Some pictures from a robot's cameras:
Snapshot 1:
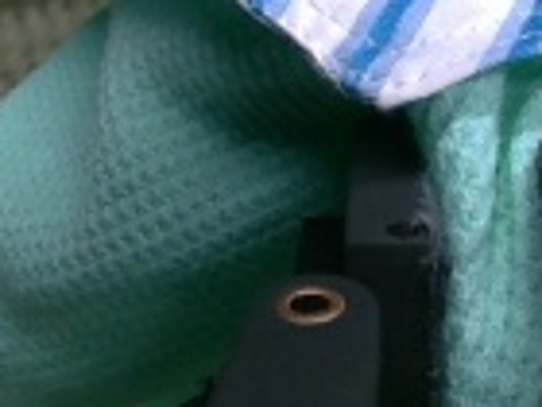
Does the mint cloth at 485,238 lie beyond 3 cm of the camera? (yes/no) Yes
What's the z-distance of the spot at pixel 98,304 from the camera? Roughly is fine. That's 11 cm.
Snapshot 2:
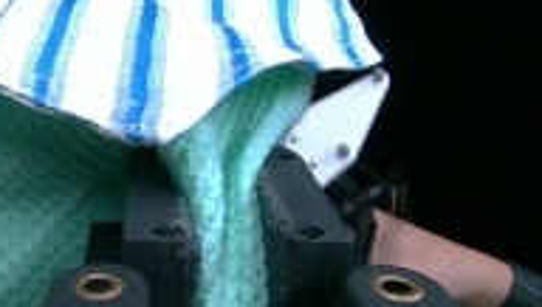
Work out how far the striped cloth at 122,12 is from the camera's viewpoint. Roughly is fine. Roughly 9 cm.
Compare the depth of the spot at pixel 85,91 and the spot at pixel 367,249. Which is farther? The spot at pixel 367,249 is the more distant one.
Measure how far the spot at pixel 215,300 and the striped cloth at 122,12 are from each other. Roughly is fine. It comes to 5 cm.
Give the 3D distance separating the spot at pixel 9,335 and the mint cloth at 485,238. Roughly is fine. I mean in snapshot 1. ~7 cm
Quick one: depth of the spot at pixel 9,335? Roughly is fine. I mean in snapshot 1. Somewhere near 12 cm.
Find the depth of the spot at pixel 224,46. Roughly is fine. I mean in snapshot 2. 9 cm or so.
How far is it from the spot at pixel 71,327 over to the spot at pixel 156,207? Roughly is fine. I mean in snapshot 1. Looks like 2 cm.
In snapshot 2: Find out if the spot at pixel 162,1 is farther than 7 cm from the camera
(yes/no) Yes
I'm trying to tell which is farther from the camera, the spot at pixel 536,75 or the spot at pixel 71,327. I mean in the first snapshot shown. The spot at pixel 71,327, I'd say.
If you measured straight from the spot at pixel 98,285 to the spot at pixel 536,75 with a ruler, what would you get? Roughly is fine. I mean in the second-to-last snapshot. 6 cm or so.
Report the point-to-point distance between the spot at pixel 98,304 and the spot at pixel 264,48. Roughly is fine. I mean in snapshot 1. Roughly 4 cm.
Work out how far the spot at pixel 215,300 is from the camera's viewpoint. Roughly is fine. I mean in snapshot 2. Depth: 8 cm.
